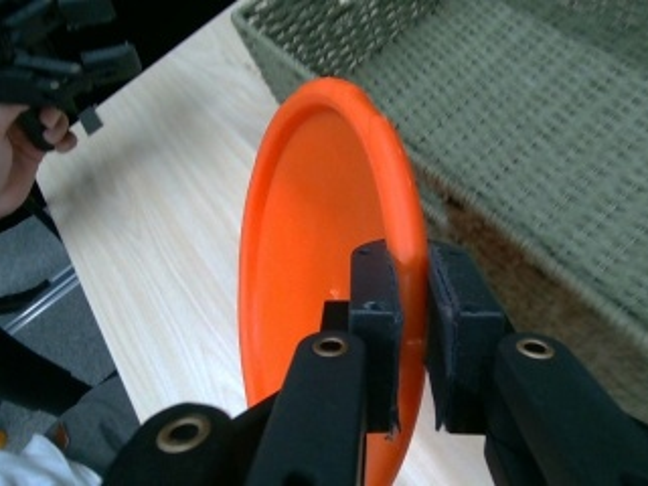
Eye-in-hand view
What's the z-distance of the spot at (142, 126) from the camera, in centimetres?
Around 51.7 centimetres.
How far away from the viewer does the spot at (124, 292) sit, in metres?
Around 0.416 metres.
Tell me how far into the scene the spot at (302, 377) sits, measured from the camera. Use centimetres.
Around 6.4 centimetres.
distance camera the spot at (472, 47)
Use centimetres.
Around 39.6 centimetres.
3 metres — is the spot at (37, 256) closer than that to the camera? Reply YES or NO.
YES.
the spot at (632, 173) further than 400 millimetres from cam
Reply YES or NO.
NO.
